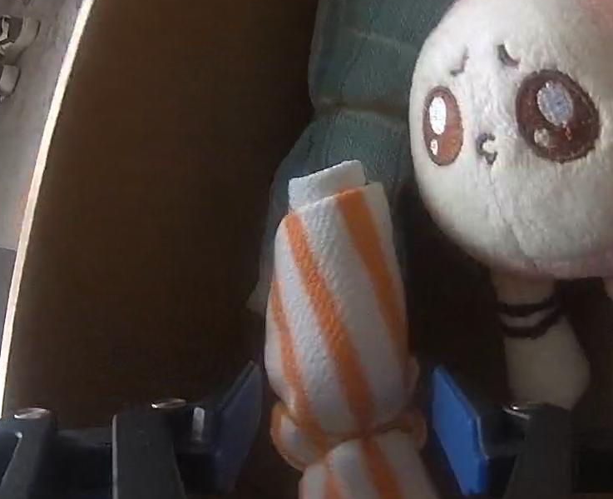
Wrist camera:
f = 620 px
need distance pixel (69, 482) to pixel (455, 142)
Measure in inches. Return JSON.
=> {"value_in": 4.7}
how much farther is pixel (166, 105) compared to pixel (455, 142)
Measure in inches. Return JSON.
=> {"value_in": 2.4}
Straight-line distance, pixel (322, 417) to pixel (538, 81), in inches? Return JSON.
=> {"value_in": 3.6}
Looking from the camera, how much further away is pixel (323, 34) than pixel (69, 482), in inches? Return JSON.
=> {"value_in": 6.0}
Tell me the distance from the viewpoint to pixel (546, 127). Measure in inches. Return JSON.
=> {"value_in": 5.3}
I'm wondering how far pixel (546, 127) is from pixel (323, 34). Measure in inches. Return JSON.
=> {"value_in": 5.0}
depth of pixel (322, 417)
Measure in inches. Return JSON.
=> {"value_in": 5.3}
